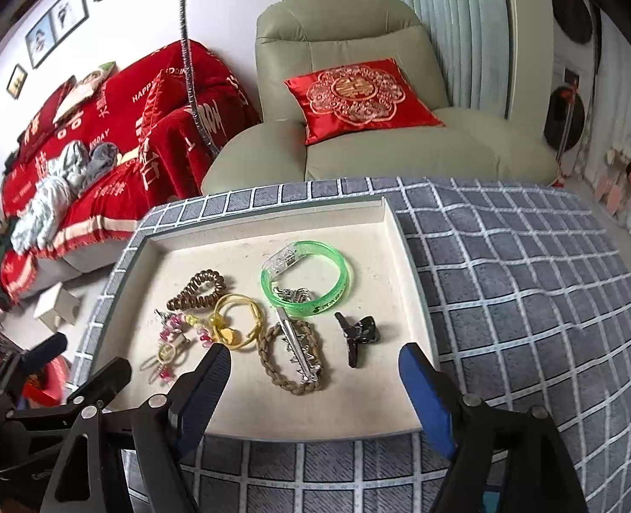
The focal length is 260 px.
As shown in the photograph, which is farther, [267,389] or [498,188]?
[498,188]

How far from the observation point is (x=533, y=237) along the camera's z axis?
23.1 centimetres

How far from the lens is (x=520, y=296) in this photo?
18.6 cm

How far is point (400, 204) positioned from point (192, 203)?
11.78 inches

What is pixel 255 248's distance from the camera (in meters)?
0.273

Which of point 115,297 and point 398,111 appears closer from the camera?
point 115,297

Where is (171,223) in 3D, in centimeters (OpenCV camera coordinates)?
(-21.4, -5.3, 34.9)

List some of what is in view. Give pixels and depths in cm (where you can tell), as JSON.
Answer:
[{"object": "braided brown band", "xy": [293, 354]}, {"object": "brown coil tie", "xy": [196, 288]}, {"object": "yellow hair tie", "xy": [237, 323]}, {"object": "grey checked cloth", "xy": [512, 286], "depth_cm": 19.5}, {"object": "green bangle", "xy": [305, 278]}]

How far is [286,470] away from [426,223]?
263 millimetres

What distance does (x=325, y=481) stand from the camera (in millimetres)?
123

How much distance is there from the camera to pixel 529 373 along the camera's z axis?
14.1 centimetres

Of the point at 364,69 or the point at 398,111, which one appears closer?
the point at 398,111

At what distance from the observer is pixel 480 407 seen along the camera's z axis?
0.063 meters

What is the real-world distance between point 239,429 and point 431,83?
1.221 metres

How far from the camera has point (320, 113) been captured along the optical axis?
0.697 m

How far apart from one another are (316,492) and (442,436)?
4.63 inches

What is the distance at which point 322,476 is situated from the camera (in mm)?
125

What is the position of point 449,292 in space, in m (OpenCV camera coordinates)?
(0.117, 0.029, 0.205)
